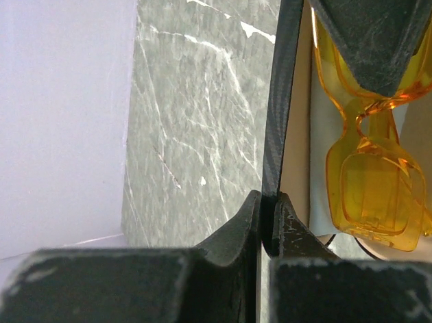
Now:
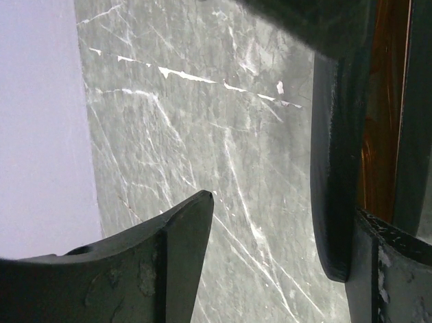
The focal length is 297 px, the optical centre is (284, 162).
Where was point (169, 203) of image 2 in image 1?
[215, 173]
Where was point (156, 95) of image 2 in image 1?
[228, 53]
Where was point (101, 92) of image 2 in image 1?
[156, 31]
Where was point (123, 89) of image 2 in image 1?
[186, 36]
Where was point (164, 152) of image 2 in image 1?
[224, 119]
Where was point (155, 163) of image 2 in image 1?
[208, 127]
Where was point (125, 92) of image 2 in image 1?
[187, 38]
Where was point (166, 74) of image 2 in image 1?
[250, 33]
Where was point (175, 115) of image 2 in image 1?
[249, 82]
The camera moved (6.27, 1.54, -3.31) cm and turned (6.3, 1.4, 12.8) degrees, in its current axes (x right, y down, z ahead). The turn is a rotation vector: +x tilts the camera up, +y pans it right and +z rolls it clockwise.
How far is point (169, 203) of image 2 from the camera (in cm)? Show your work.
In image 1: (215, 173)
Lens distortion: small
With the camera's turn undone = (215, 173) rotated by (-6.3, -1.4, -12.8) degrees = (214, 222)
Disparity in x = 214 - 169 = 45 px
Pixels from centre = 214 - 284 = -70 px
Depth = (focal length × move right - pixels from centre × move ahead) / disparity = (297 × 6.27 - (-70) × (-3.31)) / 45 = (1862.19 - 231.7) / 45 = 1630.49 / 45 = 36.2 cm
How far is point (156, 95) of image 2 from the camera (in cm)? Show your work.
In image 1: (228, 53)
Lens distortion: small
With the camera's turn undone = (228, 53) rotated by (-6.3, -1.4, -12.8) degrees = (204, 103)
Disparity in x = 204 - 156 = 48 px
Pixels from centre = 204 - 284 = -80 px
Depth = (focal length × move right - pixels from centre × move ahead) / disparity = (297 × 6.27 - (-80) × (-3.31)) / 48 = (1862.19 - 264.8) / 48 = 1597.39 / 48 = 33.3 cm
